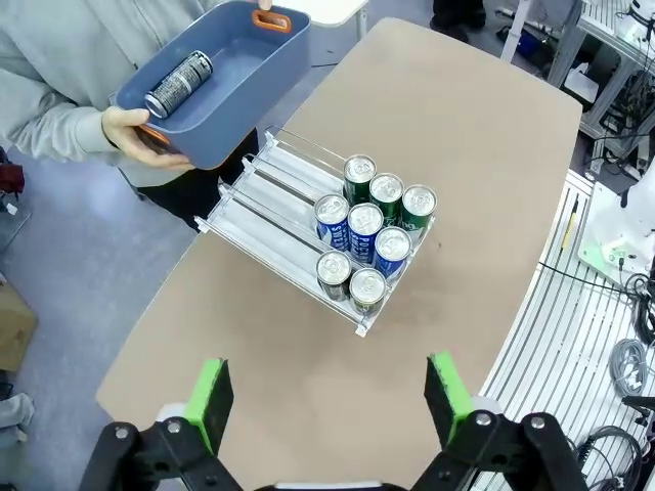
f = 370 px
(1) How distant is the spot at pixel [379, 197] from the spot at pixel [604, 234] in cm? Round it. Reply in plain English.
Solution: 62 centimetres or so.
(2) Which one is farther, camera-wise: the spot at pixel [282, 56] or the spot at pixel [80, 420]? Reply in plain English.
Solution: That's the spot at pixel [80, 420].
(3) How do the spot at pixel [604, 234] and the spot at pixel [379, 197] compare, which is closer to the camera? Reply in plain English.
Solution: That would be the spot at pixel [379, 197].
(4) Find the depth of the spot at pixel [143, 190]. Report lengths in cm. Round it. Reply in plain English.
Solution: About 79 centimetres.
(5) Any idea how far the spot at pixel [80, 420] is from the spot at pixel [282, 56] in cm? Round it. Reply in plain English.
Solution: About 184 centimetres, straight-line.
